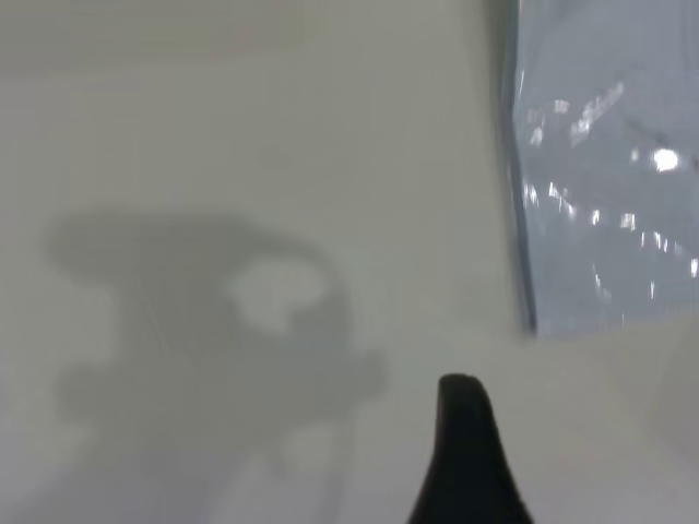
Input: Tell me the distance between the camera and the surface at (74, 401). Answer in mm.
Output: 320
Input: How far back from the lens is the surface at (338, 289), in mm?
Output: 351
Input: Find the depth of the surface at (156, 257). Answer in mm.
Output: 330
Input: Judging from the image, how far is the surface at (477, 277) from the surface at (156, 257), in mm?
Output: 170
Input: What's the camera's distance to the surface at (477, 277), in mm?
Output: 369
